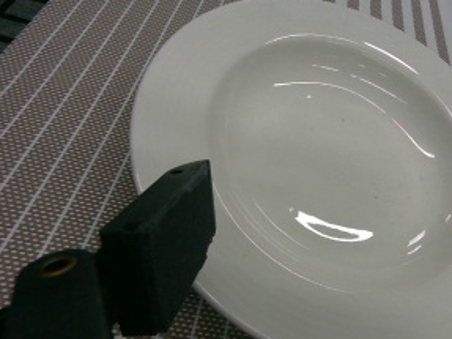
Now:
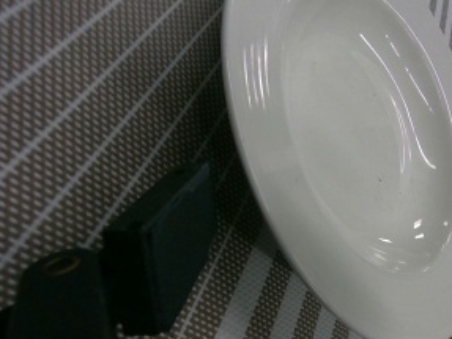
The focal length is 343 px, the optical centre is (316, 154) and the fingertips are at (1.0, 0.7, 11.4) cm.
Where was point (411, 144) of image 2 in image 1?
[406, 142]
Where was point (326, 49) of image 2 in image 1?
[273, 109]
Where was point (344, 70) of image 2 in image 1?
[300, 116]
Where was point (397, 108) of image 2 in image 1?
[375, 115]
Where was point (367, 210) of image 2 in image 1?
[372, 231]
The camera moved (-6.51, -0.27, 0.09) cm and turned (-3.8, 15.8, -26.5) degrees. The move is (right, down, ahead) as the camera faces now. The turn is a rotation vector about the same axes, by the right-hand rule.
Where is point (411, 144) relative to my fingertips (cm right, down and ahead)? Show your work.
In image 1: (406, 142)
Lens distortion: small
Without the rotation = (406, 142) rotated by (3.8, -15.8, 26.5) degrees = (314, 140)
Disparity in x = 314 - 411 = -97 px
Pixels from centre = 314 - 316 = -2 px
Depth = (focal length * move right - pixels from centre * move ahead) / disparity = (343 * (-6.51) - (-2) * 0.09) / (-97) = (-2232.93 - (-0.18)) / (-97) = -2232.75 / (-97) = 23.0 cm
Right of the camera = (x - centre x) * depth / focal length = (411 - 316) * 23.0 / 343 = 6.4 cm
Down from the camera = (y - centre y) * depth / focal length = (144 - 154) * 23.0 / 343 = -0.7 cm
From the fingertips = (right, down, depth) - fingertips = (6.4, -0.7, 23.0) - (1.0, 0.7, 11.4) = (5.4, -1.4, 11.6) cm
If I closed now, would that point be between the fingertips? no
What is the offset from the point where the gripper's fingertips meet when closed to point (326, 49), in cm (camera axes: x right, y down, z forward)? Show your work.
In image 1: (273, 109)
Lens distortion: small
Without the rotation = (273, 109) rotated by (3.8, -15.8, 26.5) degrees = (206, 44)
Disparity in x = 206 - 326 = -120 px
Pixels from centre = 206 - 316 = -110 px
Depth = (focal length * move right - pixels from centre * move ahead) / disparity = (343 * (-6.51) - (-110) * 0.09) / (-120) = (-2232.93 - (-9.9)) / (-120) = -2223.03 / (-120) = 18.5 cm
Right of the camera = (x - centre x) * depth / focal length = (326 - 316) * 18.5 / 343 = 0.5 cm
Down from the camera = (y - centre y) * depth / focal length = (49 - 154) * 18.5 / 343 = -5.7 cm
From the fingertips = (right, down, depth) - fingertips = (0.5, -5.7, 18.5) - (1.0, 0.7, 11.4) = (-0.5, -6.4, 7.1) cm
If I closed now, would that point be between the fingertips? no
